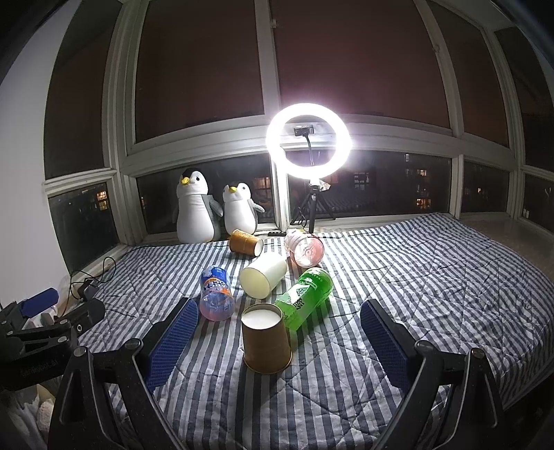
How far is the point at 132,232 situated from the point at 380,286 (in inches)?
40.97

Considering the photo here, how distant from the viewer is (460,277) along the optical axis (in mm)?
383

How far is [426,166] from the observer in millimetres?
798

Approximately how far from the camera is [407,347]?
0.067 m

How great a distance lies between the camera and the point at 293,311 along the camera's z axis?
1.069ft

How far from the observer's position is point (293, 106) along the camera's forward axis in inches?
21.91

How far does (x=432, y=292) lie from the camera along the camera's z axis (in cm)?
36.7

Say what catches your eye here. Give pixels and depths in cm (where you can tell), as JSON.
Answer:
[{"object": "ring light", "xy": [308, 138]}, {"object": "green bottle", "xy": [306, 298], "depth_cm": 34.8}, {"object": "pink bottle", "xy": [304, 251], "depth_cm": 52.7}, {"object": "white cup", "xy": [263, 275], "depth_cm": 41.7}, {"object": "orange soda bottle", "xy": [216, 294], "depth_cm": 36.6}, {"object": "striped bedspread", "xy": [432, 277], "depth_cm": 41.1}]

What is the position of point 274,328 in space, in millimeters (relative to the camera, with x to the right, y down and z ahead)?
(-5, 110, 248)

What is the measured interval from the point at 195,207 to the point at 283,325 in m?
0.617

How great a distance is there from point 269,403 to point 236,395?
0.047 m

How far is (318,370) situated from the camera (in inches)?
10.21

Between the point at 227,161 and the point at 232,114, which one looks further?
the point at 227,161

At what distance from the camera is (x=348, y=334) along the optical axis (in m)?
0.318

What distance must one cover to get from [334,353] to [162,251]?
0.687 m

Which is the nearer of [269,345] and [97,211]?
[269,345]

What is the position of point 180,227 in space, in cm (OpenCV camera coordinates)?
(-37.9, -4.8, 77.0)

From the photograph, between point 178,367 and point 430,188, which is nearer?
point 178,367
